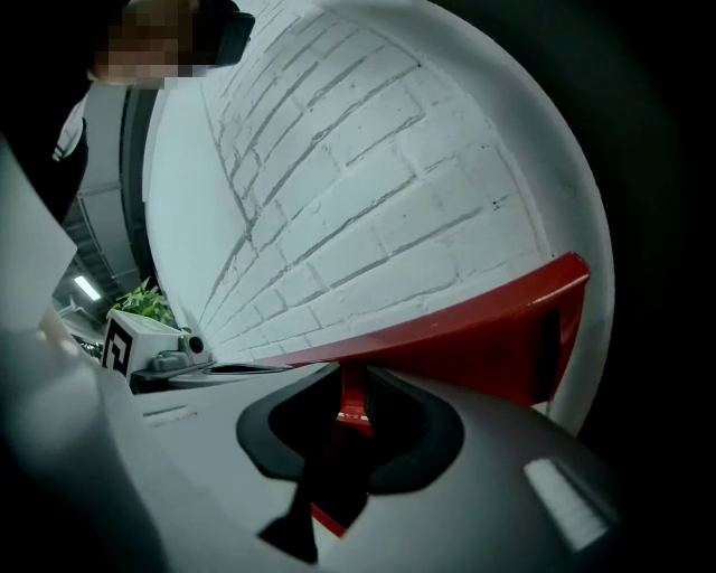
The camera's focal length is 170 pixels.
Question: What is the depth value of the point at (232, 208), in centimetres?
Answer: 31.0

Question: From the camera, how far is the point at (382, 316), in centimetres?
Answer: 24.7

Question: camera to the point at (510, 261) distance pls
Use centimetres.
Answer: 15.1

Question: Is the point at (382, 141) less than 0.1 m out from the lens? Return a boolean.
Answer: False

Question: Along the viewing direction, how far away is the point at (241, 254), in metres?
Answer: 0.349

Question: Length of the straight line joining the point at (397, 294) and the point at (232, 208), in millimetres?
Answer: 393

